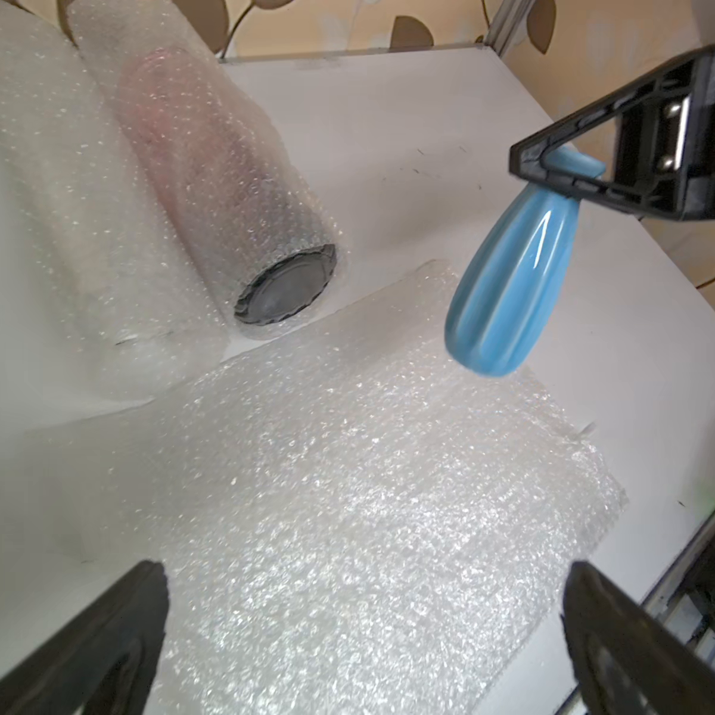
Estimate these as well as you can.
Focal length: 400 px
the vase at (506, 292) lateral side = Right
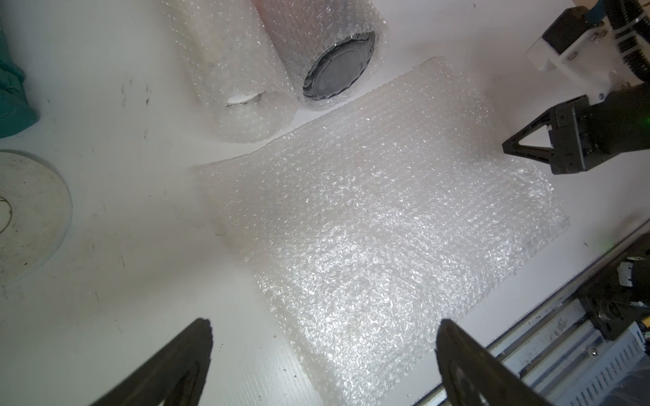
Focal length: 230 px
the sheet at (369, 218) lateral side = Right
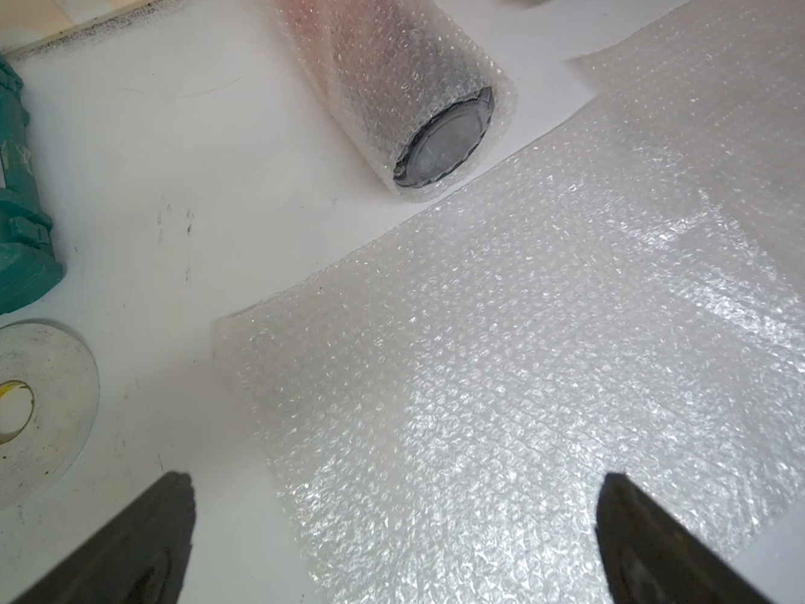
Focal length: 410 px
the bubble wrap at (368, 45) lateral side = Left
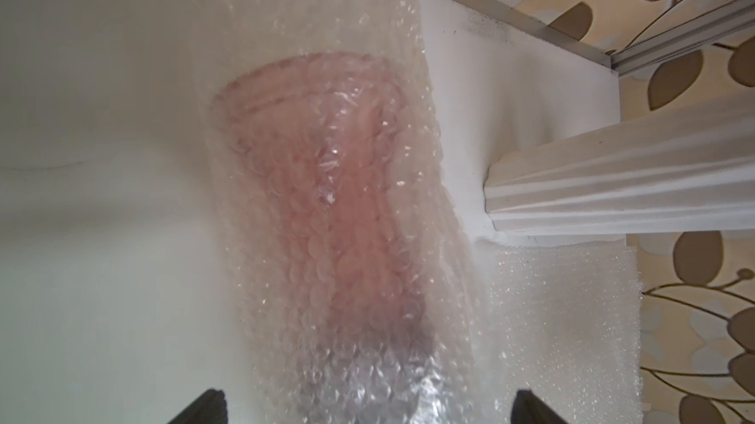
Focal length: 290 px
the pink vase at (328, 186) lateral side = Left
